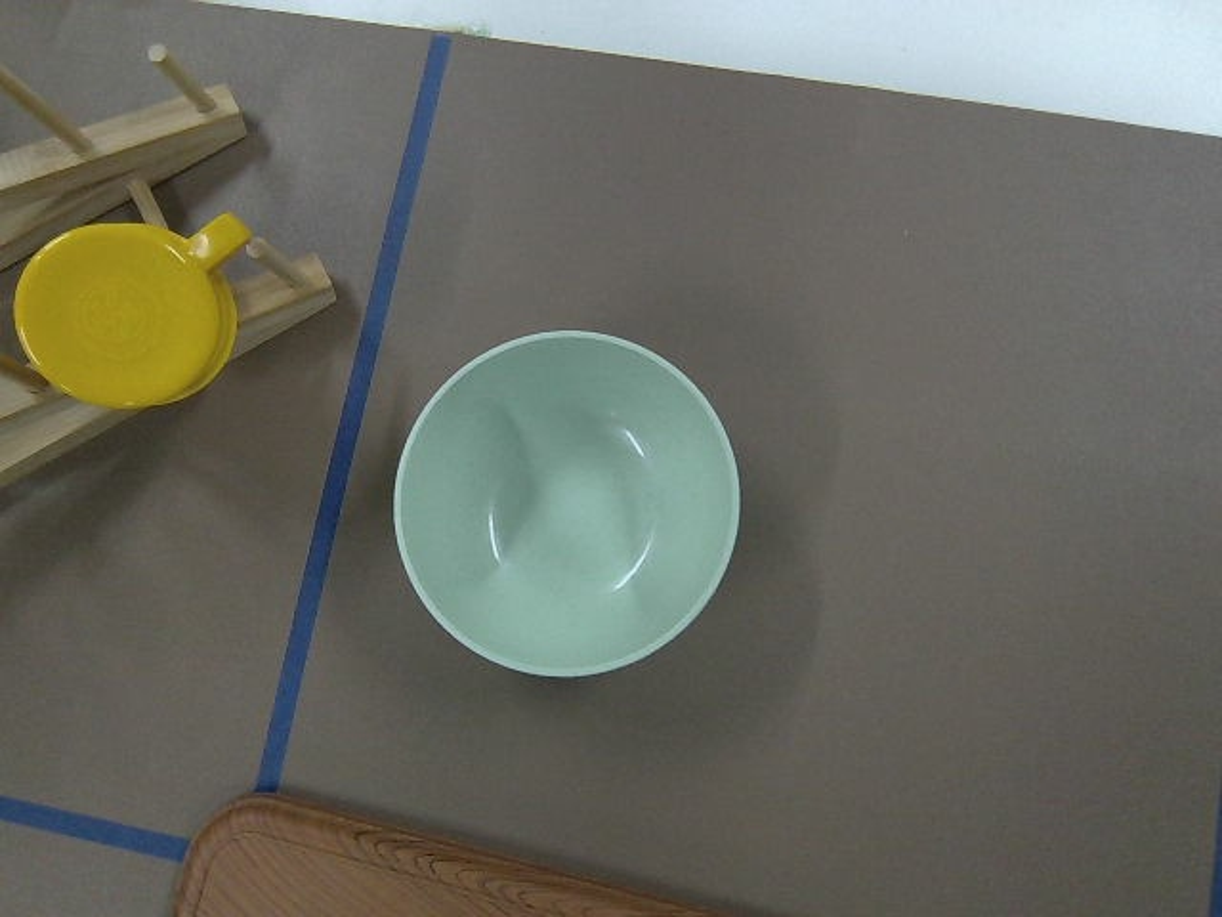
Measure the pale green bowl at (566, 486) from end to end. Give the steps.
Physical span ≈ 13.2 cm
Edges: (394, 504), (737, 504)
Span in pixels = 737 − 394 = 343 px
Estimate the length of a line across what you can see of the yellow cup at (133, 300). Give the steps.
Physical span ≈ 6.6 cm
Edges: (128, 223), (141, 406)
Span in pixels = √((141 − 128)² + (406 − 223)²) = 183 px
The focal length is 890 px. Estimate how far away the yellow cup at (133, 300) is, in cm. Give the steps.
Depth = focal length × physical span / span in pixels = 890 × 6.6 / 183 = 32.1 cm
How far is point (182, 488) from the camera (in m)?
0.410
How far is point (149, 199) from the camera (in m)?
0.426
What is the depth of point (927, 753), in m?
0.372
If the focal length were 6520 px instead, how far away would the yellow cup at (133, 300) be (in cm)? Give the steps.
Depth = focal length × physical span / span in pixels = 6520 × 6.6 / 183 = 235.1 cm
